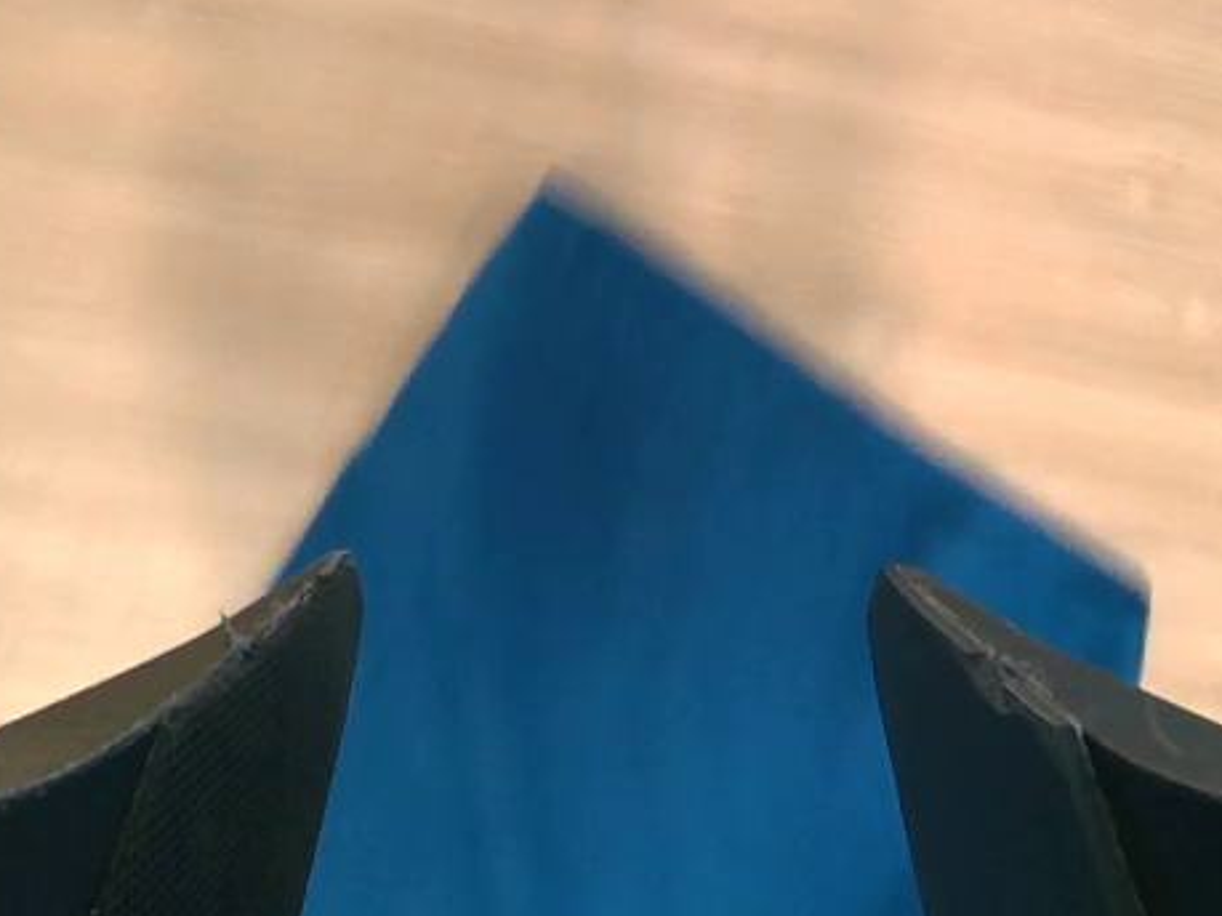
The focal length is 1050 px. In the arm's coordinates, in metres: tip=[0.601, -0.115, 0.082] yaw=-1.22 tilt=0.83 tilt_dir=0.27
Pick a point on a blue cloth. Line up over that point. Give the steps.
Blue cloth: pixel (618, 861)
Where the gripper would land: (600, 529)
Offset right in the picture ≈ 0.003 m
Offset up in the picture ≈ -0.069 m
Picture right, in the arm's axes = (cos(yaw), sin(yaw)) = (cos(-1.22), sin(-1.22)) = (0.344, -0.939)
Picture up, in the arm's axes = (-sin(yaw), cos(yaw)) = (0.939, 0.344)
Move = offset right × picture right + offset up × picture up = 0.003 × (0.344, -0.939) + (-0.069) × (0.939, 0.344) = (-0.064, -0.027) m
Goal = tip + move = (0.601, -0.115) + (-0.064, -0.027) = (0.537, -0.142) m
Length of the move = √((-0.064)² + (-0.027)²) = 0.069 m
Already lined up (within 0.02 m)? 0.069 ≥ 0.02, so no
